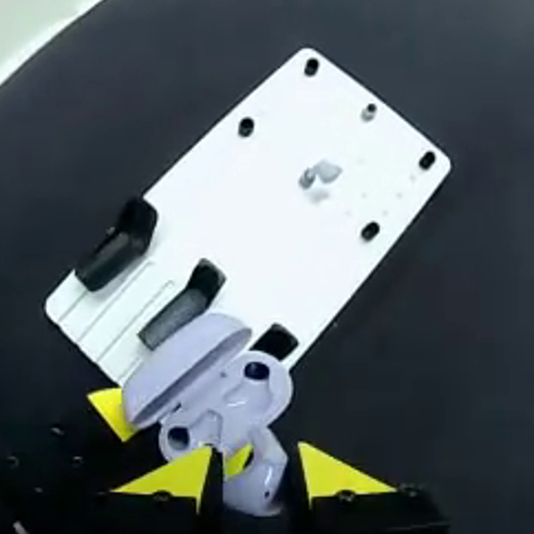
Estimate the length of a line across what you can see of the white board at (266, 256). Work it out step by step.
True span ≈ 15.8 cm
Edges: (173, 167), (332, 318)
Span in the image = sqrt((332 - 173)^2 + (318 - 167)^2) = 219 px
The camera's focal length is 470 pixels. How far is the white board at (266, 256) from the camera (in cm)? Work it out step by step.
Distance from the camera = focal length * true span / span in the image = 470 * 15.8 / 219 = 33.9 cm
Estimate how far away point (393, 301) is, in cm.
33.3
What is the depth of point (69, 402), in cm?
29.8
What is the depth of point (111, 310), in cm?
30.9
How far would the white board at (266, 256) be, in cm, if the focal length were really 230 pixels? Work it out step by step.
Distance from the camera = focal length * true span / span in the image = 230 * 15.8 / 219 = 16.6 cm
